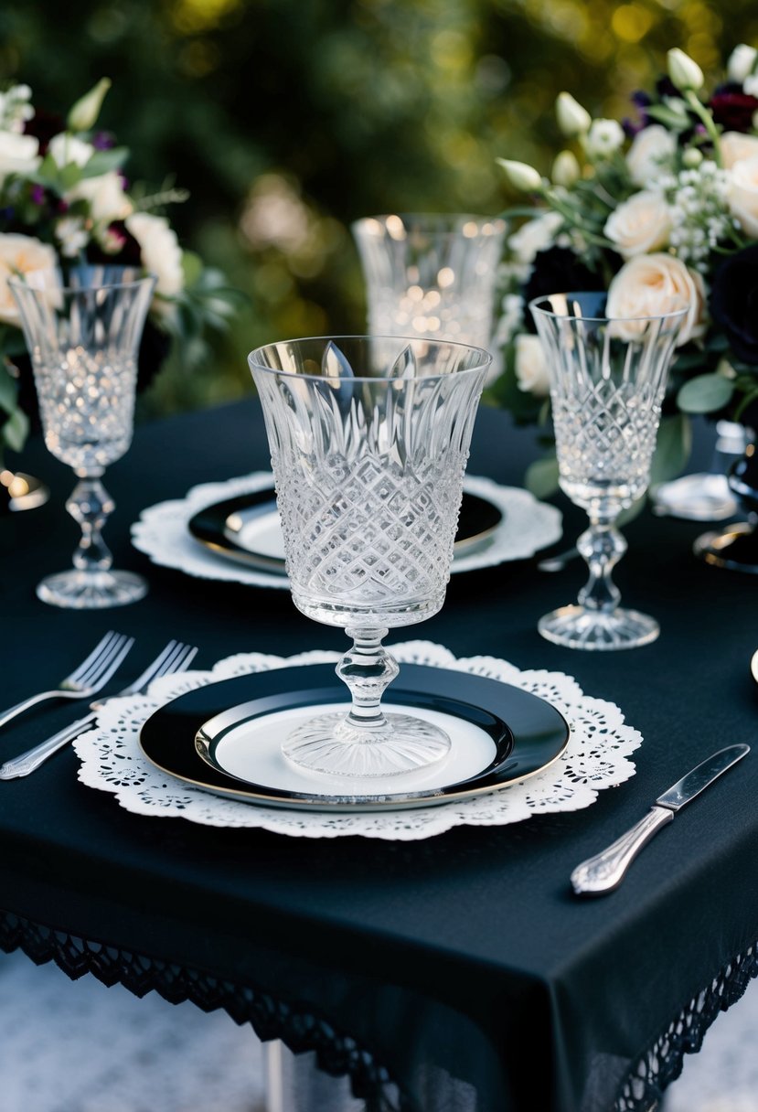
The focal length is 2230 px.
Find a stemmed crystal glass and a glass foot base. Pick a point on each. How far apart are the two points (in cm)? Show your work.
Stemmed crystal glass: at (369, 516), depth ≈ 111.2 cm
Glass foot base: at (366, 745), depth ≈ 112.6 cm
Gap across the image ≈ 11.5 cm
Depth gap = 112.6 − 111.2 = 1.4 cm
Straight-line distance = √(gap across the image² + depth gap²) = √(11.5² + 1.4²) = 11.6 cm
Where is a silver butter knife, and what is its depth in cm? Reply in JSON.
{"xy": [647, 825], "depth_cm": 107.5}
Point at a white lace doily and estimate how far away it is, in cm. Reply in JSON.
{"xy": [491, 809], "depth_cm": 107.5}
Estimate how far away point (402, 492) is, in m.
1.11
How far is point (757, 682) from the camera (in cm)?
125.9
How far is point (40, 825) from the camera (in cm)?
109.0
